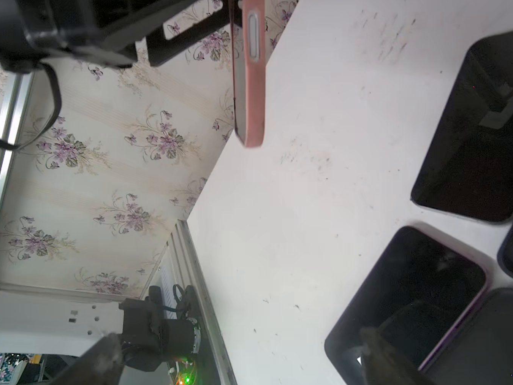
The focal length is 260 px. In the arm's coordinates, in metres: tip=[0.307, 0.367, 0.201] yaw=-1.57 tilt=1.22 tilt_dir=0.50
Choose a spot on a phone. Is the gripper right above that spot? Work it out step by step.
Phone: at (249, 63)
Spot straight below the gripper: (432, 353)
Offset right in the picture ≈ 0.024 m (as if seen from straight overhead; perspective puts the point's pixel left of the landing spot)
Offset up in the picture ≈ 0.117 m
Picture right, in the arm's axes = (cos(yaw), sin(yaw)) = (cos(-1.57), sin(-1.57)) = (0.001, -1.000)
Picture up, in the arm's axes = (-sin(yaw), cos(yaw)) = (1.000, 0.001)
Move = offset right × picture right + offset up × picture up = 0.024 × (0.001, -1.000) + 0.117 × (1.000, 0.001) = (0.117, -0.024) m
Goal = tip + move = (0.307, 0.367) + (0.117, -0.024) = (0.424, 0.343) m
Length of the move = √(0.117² + (-0.024)²) = 0.119 m
Lined up (within 0.02 m)? 0.119 ≥ 0.02, so no
